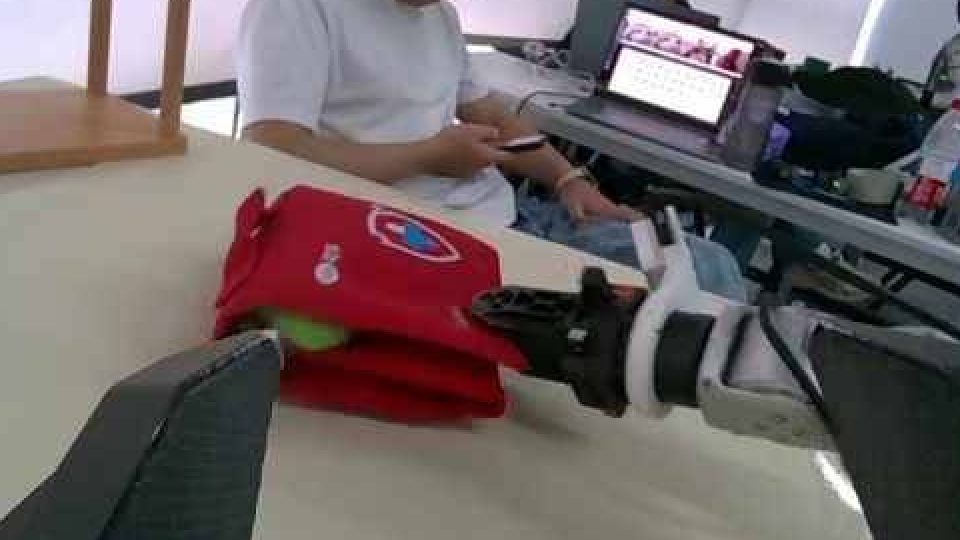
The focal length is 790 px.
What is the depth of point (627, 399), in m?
0.390
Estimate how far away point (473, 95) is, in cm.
122.4
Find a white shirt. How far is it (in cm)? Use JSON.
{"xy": [345, 63], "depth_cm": 96.9}
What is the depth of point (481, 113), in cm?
122.8
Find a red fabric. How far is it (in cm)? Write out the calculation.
Location: (395, 275)
Edges: (224, 276), (509, 342)
Apparent size = √((509 - 224)² + (342 - 276)²) = 293 px
True size ≈ 14.8 cm
Depth = focal length · true size / apparent size = 790 · 14.8 / 293 = 39.9 cm
